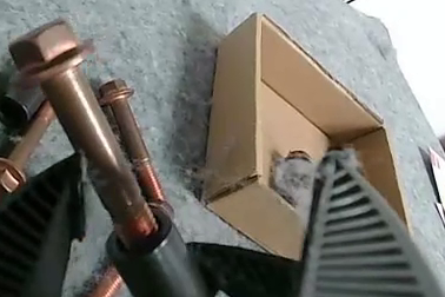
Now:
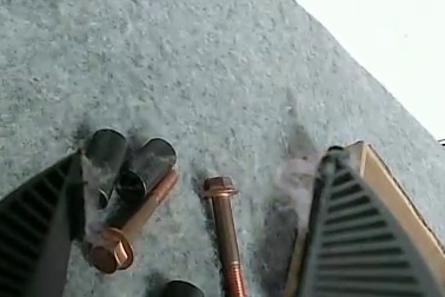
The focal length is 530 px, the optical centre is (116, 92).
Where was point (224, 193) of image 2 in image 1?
[120, 96]
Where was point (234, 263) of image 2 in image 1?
[145, 160]
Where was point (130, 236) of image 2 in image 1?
[19, 162]
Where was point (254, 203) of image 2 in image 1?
[159, 99]
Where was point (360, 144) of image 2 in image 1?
[254, 16]
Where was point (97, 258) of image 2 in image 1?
out of view
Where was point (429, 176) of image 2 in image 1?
[337, 34]
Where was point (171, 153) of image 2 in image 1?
hidden
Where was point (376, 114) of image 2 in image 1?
out of view
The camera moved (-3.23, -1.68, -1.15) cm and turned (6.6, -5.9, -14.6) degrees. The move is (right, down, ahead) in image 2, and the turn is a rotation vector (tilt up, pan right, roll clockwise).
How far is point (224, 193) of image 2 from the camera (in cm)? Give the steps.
Match in image 1: (120, 96)
Lens distortion: small
Corrected for the turn = (120, 96) rotated by (-6.6, 5.9, 14.6) degrees = (166, 165)
Parallax in x = 166 − 224 = -58 px
Pixels from centre = 166 − 116 = 50 px
Depth = (focal length × move right − pixels from centre × move ahead) ÷ parallax = (530 × (-3.23) − 50 × (-1.15)) ÷ (-58) = (-1711.9 − (-57.5)) ÷ (-58) = -1654.4 ÷ (-58) = 28.5 cm
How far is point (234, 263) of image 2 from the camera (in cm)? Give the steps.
Match in image 1: (145, 160)
Lens distortion: small
Corrected for the turn = (145, 160) rotated by (-6.6, 5.9, 14.6) degrees = (174, 236)
Parallax in x = 174 − 234 = -60 px
Pixels from centre = 174 − 116 = 58 px
Depth = (focal length × move right − pixels from centre × move ahead) ÷ parallax = (530 × (-3.23) − 58 × (-1.15)) ÷ (-60) = (-1711.9 − (-66.7)) ÷ (-60) = -1645.2 ÷ (-60) = 27.4 cm
